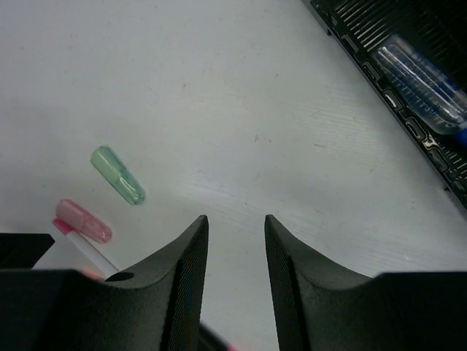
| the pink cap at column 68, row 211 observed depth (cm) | 36.2 |
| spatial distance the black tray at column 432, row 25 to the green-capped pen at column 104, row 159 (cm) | 35.8 |
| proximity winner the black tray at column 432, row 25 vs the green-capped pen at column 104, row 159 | black tray |
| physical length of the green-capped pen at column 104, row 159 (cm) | 8.9 |
